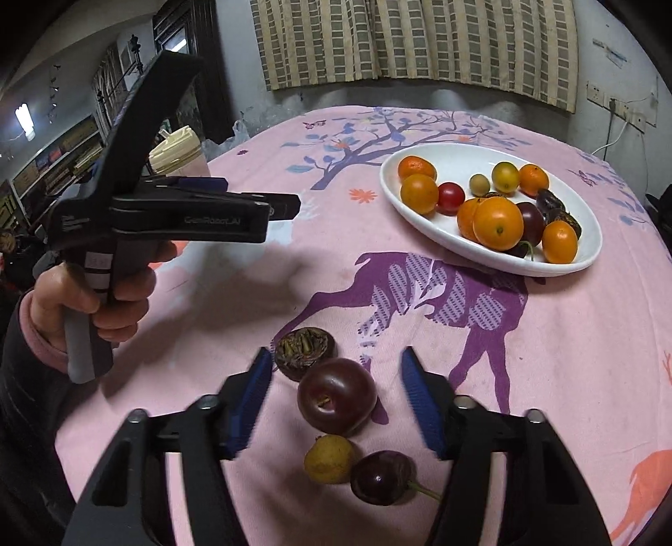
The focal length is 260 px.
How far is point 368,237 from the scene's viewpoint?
226 mm

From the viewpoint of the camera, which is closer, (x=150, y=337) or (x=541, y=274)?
(x=541, y=274)

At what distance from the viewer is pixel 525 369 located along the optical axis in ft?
0.41

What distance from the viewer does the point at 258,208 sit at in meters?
0.12

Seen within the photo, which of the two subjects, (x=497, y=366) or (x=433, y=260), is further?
(x=433, y=260)

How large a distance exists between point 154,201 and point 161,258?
76 millimetres

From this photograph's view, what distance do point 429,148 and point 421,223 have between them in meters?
0.20

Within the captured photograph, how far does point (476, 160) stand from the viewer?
29.5cm

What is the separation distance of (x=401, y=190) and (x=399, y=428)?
7.43 inches

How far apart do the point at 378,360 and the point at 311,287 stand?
0.259 ft

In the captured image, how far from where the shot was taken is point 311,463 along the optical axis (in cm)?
9.7

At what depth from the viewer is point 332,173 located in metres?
0.33

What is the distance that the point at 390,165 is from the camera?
0.867 ft

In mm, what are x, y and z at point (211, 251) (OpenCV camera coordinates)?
(-135, -37, 252)

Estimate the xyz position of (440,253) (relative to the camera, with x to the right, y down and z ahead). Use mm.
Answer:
(85, -27, 201)

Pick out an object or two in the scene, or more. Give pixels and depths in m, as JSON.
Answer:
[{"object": "dark plum", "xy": [336, 396], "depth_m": 0.107}]

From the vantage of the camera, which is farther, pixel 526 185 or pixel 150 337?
pixel 526 185

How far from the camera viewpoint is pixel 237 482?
10.6 cm
